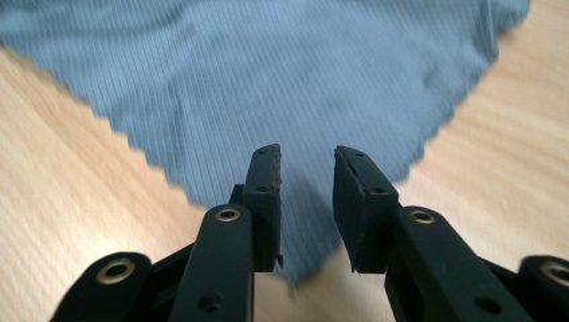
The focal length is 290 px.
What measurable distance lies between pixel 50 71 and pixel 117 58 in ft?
0.111

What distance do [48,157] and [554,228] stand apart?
211 millimetres

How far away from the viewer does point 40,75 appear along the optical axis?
14.9 centimetres

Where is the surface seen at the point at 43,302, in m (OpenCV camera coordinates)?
(-0.083, 0.049, 0.100)

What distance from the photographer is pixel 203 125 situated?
5.32 inches

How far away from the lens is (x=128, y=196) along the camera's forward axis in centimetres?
11.9

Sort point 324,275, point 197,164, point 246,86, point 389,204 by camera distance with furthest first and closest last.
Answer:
point 246,86 → point 197,164 → point 324,275 → point 389,204

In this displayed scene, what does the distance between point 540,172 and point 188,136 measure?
0.507 feet

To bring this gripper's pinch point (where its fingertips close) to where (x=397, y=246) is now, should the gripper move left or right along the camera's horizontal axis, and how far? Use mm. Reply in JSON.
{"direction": "right", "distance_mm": 17}

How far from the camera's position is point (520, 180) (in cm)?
12.3

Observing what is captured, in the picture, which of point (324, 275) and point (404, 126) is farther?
point (404, 126)

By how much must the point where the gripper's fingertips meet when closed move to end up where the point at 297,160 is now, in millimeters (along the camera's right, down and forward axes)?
(-3, -7, 14)

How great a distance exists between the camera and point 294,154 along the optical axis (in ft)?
0.420

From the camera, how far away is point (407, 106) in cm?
14.1

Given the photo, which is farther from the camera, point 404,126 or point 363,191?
point 404,126

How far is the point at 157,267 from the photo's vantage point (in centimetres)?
6.1

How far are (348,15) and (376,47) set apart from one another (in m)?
0.030

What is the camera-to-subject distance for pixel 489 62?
15.6cm

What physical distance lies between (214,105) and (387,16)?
11.6cm

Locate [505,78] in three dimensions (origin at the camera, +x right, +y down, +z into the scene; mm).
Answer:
(115, -43, 150)

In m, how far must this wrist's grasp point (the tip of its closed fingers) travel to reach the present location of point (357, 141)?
0.034

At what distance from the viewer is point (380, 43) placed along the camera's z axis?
0.162 meters

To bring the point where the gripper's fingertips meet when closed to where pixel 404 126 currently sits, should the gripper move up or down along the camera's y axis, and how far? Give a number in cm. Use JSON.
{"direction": "up", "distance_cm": 2.2}

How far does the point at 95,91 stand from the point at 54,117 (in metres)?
0.022

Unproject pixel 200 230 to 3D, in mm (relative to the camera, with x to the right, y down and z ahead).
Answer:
(-18, 15, 63)

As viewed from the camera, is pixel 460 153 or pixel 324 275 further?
pixel 460 153

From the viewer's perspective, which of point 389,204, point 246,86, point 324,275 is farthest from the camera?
point 246,86
